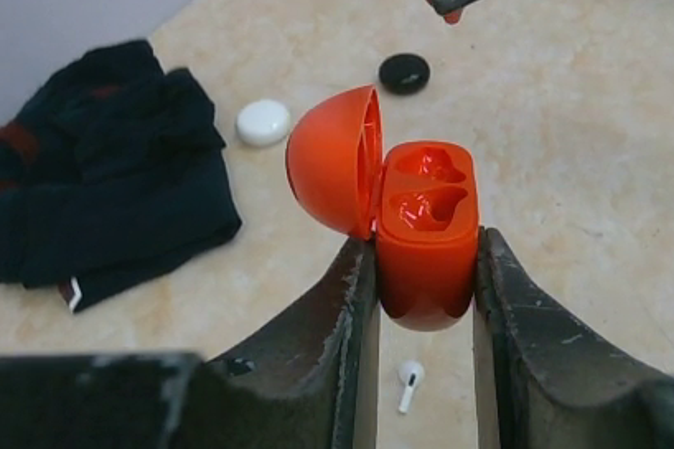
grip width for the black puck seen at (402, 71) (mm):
46
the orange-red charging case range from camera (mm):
132
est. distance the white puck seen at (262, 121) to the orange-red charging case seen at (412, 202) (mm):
459
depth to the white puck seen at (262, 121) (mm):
567
